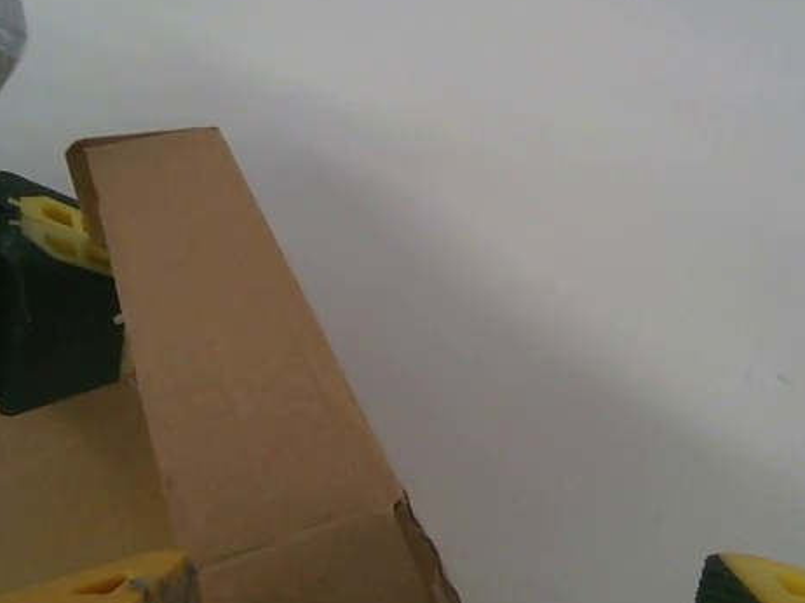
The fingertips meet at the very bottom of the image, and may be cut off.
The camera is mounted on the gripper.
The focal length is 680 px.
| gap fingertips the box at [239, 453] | 5.0 cm |
